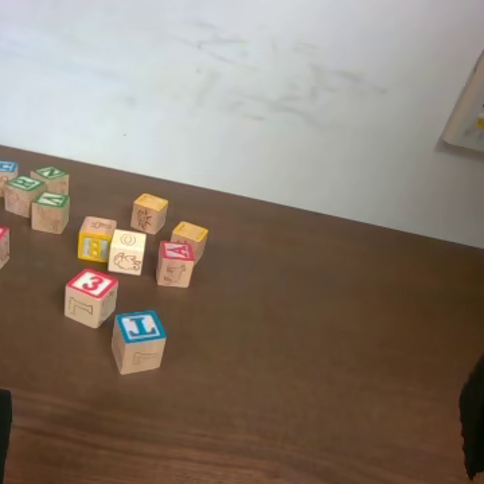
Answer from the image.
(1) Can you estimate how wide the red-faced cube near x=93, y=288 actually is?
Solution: Best guess: 3.9 centimeters.
